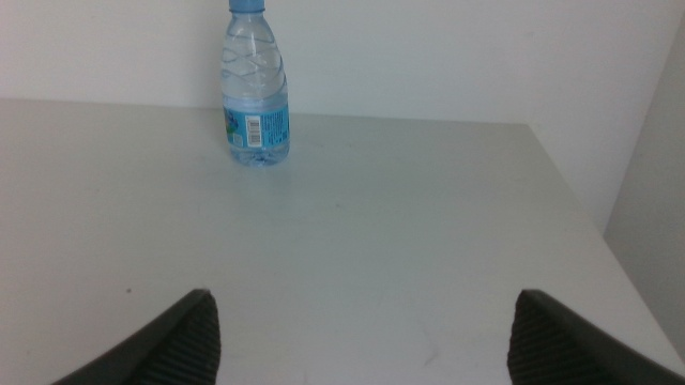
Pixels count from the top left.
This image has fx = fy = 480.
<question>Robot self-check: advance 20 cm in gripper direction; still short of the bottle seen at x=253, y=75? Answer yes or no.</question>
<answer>Yes.</answer>
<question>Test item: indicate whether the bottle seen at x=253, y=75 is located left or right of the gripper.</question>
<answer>Left.</answer>
